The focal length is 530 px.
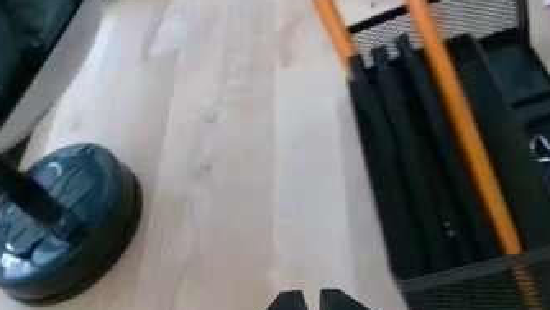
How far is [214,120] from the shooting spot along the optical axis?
1.363 ft

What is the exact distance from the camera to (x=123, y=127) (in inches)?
18.05

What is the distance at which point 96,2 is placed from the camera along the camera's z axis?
0.749 feet

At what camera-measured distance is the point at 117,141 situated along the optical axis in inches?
17.67

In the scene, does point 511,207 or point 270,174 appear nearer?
point 511,207

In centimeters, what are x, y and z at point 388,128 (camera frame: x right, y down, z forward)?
(4.5, -1.0, 21.6)

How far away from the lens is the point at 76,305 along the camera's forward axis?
34.7 centimetres

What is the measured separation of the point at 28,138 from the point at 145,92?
13.1cm

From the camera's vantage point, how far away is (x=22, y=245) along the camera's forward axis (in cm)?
36.0

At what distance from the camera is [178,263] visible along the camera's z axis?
33.7cm

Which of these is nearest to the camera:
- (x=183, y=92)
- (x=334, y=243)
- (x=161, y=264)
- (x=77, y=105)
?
(x=334, y=243)

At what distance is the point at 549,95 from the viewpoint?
0.272m

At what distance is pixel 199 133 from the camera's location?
41.2cm

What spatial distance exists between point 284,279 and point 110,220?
131 mm

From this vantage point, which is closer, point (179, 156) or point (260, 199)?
point (260, 199)

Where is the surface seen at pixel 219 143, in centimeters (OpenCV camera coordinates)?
(-4.2, -0.8, 39.6)

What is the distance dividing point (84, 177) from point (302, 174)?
160 millimetres

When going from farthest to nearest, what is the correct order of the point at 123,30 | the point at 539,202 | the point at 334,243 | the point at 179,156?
the point at 123,30
the point at 179,156
the point at 334,243
the point at 539,202

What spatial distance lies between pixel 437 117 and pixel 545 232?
6.2 cm

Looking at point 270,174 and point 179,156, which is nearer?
point 270,174

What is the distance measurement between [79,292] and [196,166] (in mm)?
120

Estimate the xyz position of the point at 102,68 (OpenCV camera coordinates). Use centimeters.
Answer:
(-17.4, -8.6, 54.0)

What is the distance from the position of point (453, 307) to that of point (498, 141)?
0.207 ft
